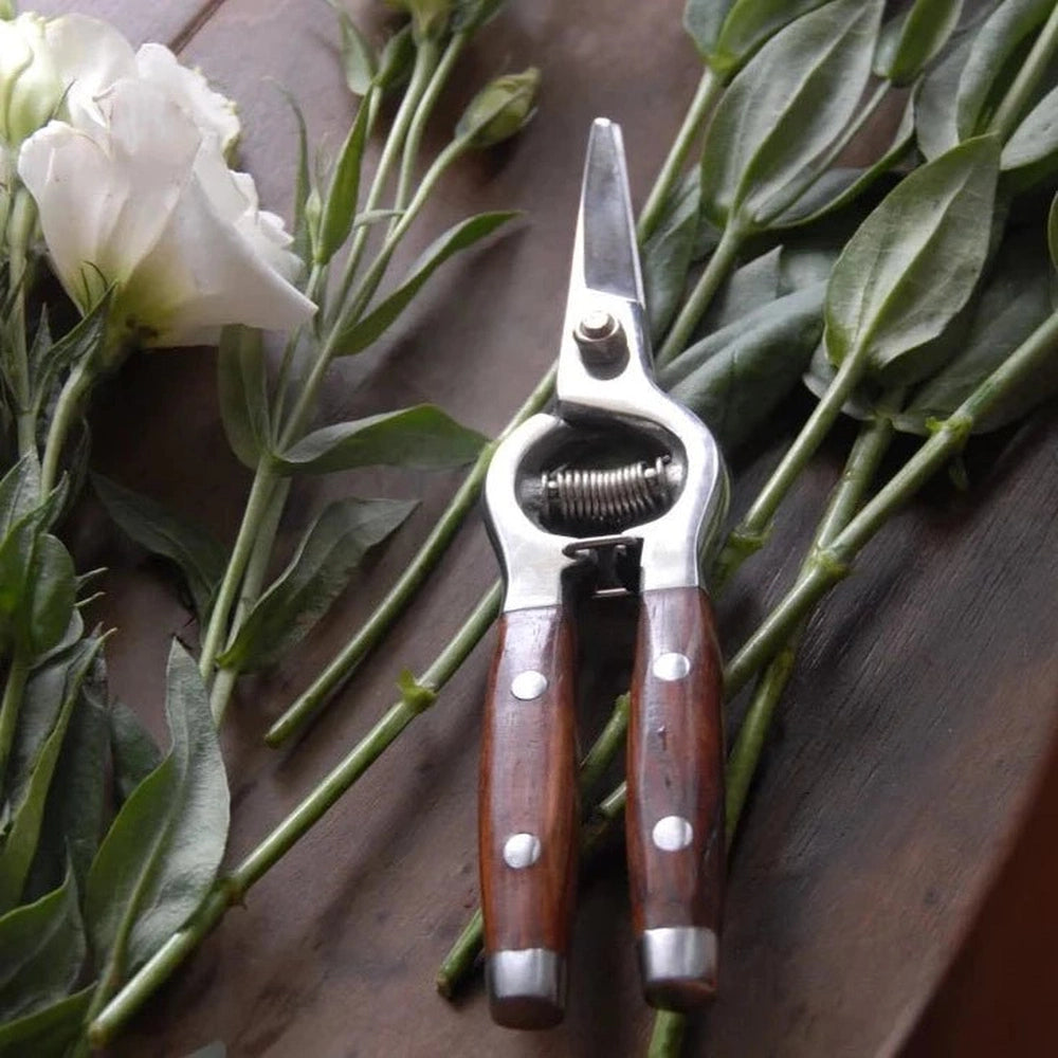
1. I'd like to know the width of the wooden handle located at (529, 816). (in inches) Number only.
0.7
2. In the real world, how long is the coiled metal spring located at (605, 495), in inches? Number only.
1.0
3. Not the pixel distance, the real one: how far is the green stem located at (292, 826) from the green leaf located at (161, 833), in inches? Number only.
1.2
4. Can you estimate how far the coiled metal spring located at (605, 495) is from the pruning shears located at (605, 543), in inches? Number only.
0.6
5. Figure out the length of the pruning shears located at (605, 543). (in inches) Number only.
6.9
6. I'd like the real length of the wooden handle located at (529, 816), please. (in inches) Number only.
3.1
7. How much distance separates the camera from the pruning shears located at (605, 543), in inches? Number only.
19.7
